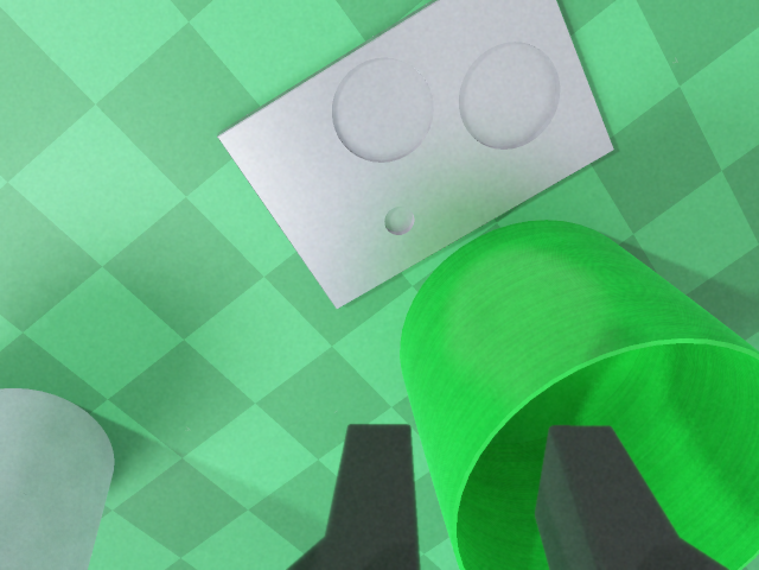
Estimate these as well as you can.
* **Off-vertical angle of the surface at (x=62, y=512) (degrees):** 2
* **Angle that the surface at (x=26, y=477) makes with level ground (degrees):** 88
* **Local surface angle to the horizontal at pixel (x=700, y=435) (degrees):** 89
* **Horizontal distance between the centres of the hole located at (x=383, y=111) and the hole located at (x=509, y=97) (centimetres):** 6
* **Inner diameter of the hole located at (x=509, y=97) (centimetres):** 5
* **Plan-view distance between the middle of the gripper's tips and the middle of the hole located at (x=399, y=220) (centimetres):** 4
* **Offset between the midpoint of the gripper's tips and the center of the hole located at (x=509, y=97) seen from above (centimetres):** 8
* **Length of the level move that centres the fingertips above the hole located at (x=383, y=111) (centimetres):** 2
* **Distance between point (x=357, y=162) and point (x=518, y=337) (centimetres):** 11
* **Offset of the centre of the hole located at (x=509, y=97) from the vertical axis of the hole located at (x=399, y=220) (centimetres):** 7
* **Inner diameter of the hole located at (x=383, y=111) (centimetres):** 4
